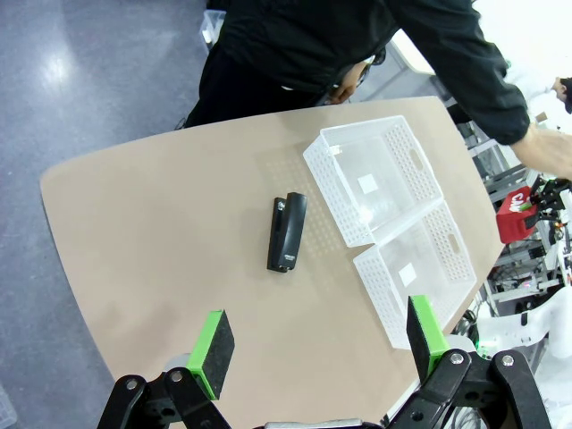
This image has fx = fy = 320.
Input: Assess if the stapler seen at column 287, row 232 is at a larger distance from the camera than the spot at column 302, row 51. Write 1 for yes and 0 for no.
Output: 0
Input: What's the distance from my viewpoint to the spot at column 77, row 188?
Output: Approx. 0.362 metres.
Input: Guess how far the spot at column 298, row 147 is from the lens.
Output: Approx. 0.584 metres.
Input: From where this photo was taken, how far away is the spot at column 80, row 160?
Output: Approx. 0.373 metres.
